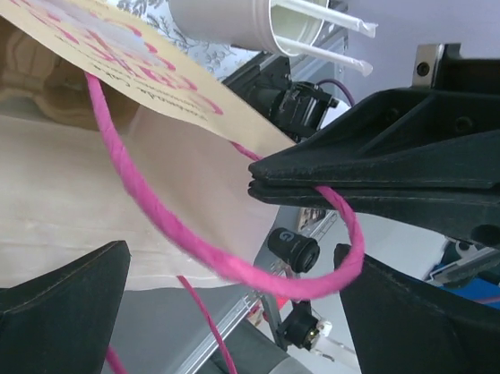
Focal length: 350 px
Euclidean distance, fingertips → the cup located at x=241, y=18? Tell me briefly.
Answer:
The straight-line distance between the gripper tips and the cup located at x=241, y=18 is 0.30 meters.
